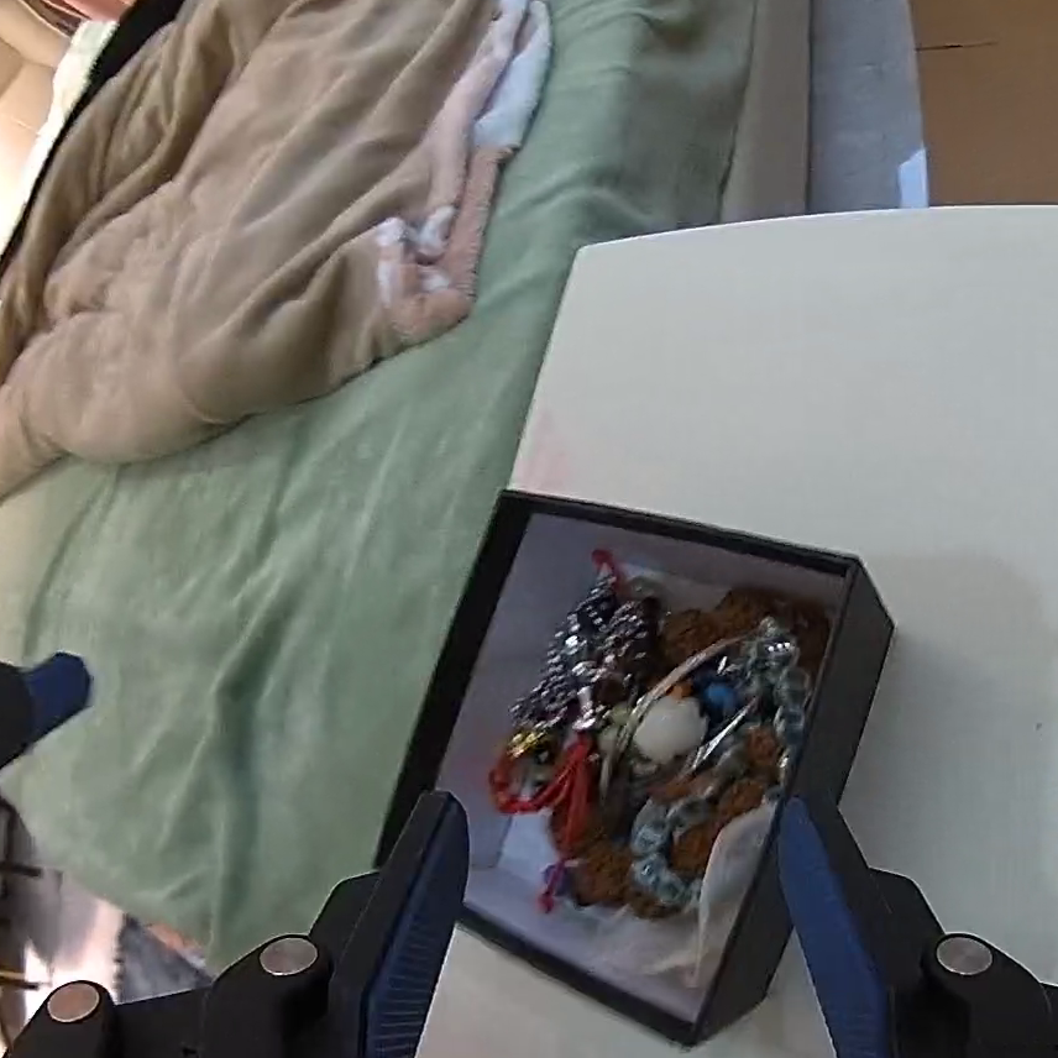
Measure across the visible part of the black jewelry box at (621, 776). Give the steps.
True span ≈ 11.8 cm
Edges: (549, 974), (713, 527)
Apparent span = sqrt((713 - 549)^2 + (974 - 527)^2) = 476 px
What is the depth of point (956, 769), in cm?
19.0
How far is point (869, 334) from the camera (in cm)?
23.5
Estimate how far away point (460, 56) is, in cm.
39.7
